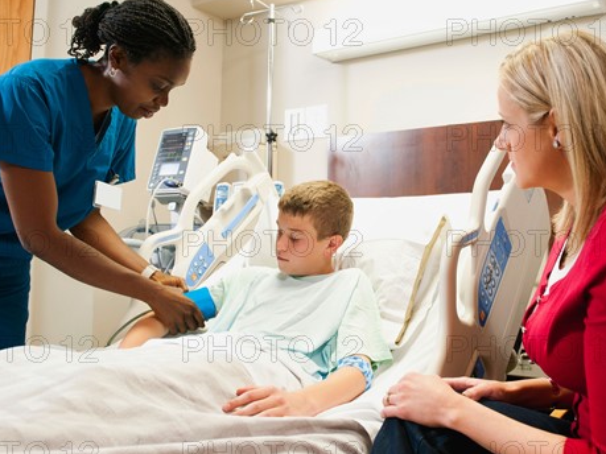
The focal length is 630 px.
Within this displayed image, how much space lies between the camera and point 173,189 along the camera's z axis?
9.84ft

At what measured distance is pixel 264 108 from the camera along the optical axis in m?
3.99

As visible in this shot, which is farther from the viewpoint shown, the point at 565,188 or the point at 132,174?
the point at 132,174

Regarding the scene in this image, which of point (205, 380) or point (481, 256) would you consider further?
point (481, 256)

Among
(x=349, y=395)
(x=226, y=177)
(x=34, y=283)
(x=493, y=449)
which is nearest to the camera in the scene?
(x=493, y=449)

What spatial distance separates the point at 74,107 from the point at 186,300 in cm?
55

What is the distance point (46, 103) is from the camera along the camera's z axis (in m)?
1.46

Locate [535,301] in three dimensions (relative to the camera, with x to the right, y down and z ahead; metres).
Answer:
(0.39, 0.12, 1.06)

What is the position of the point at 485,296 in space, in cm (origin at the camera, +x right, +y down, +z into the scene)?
(46, 17, 159)

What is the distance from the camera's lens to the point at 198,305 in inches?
69.5

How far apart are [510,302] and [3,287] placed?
1351 mm

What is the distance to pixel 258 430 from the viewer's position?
38.9 inches

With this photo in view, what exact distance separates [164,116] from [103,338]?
134 cm

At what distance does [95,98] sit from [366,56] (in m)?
2.24

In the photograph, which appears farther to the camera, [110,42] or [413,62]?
[413,62]

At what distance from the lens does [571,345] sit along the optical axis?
0.90m

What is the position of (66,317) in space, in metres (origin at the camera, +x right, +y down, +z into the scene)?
(-1.21, 0.46, 3.29)

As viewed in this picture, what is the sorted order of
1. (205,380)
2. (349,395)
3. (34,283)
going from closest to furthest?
(205,380), (349,395), (34,283)

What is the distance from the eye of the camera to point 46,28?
129 inches

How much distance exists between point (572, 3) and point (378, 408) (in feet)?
7.35

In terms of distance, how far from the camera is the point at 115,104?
62.3 inches

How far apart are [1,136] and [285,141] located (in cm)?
256

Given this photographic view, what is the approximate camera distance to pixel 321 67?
3718mm
